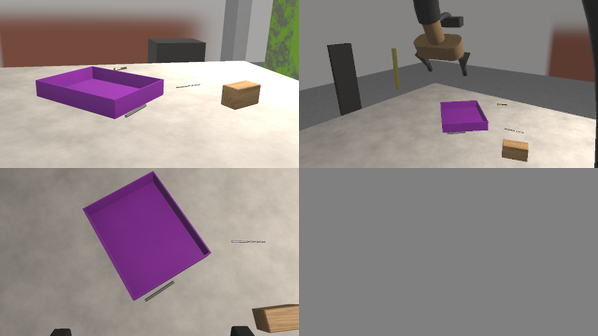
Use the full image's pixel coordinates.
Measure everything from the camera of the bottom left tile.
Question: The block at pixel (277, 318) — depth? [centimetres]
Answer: Roughly 26.9 centimetres from the viewpoint.

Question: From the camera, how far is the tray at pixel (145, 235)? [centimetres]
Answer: The camera is 34.4 centimetres from the tray at pixel (145, 235).

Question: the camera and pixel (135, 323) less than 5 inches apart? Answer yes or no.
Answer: No.

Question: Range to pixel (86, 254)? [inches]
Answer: It's roughly 13.4 inches from the lens.

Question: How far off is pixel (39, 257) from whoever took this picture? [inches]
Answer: Around 13.5 inches.

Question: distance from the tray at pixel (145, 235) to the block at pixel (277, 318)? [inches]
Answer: I'd say 9.7 inches.

